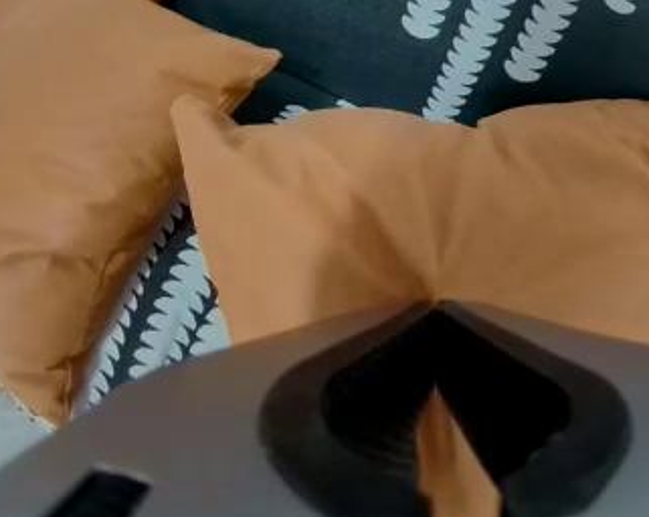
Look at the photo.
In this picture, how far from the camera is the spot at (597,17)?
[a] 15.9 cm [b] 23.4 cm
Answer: [a]
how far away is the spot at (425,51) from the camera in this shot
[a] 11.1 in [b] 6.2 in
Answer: [a]
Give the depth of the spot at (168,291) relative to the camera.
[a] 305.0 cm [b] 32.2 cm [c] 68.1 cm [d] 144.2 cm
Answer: [b]
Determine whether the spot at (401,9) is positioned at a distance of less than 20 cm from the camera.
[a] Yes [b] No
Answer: [b]
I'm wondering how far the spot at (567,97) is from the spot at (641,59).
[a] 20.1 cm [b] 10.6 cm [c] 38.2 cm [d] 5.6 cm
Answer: [b]
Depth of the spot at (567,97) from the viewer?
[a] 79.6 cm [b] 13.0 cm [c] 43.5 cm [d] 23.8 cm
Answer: [d]
